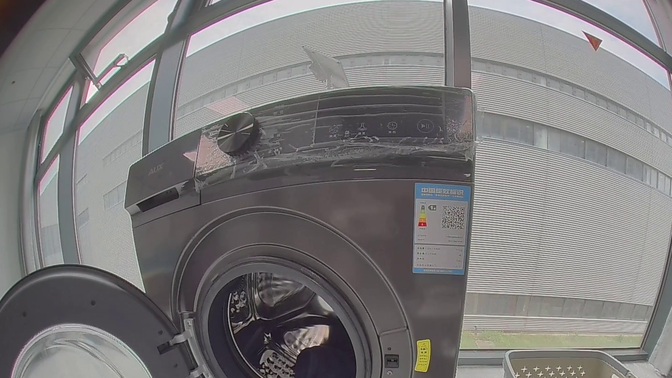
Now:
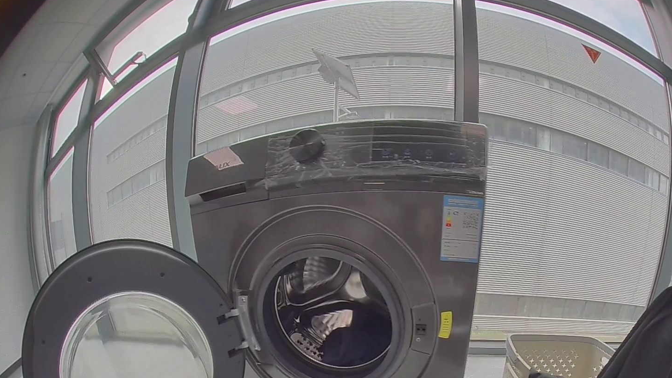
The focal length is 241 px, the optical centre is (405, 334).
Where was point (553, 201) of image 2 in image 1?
[554, 197]
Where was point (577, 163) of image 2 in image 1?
[579, 157]
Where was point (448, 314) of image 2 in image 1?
[425, 343]
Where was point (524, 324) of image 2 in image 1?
[523, 325]
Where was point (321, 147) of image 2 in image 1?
[254, 132]
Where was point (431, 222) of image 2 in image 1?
[398, 222]
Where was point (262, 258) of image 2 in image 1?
[202, 275]
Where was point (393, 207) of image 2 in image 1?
[346, 204]
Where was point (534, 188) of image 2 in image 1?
[533, 184]
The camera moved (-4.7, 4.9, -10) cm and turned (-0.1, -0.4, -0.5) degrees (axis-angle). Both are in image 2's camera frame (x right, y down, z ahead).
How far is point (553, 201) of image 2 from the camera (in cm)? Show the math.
Match in image 1: (554, 197)
Lens distortion: too large to triangulate
Estimated depth ≈ 101.9 cm
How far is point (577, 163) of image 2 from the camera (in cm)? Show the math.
Match in image 1: (579, 157)
Lens distortion: too large to triangulate
Estimated depth ≈ 92.0 cm
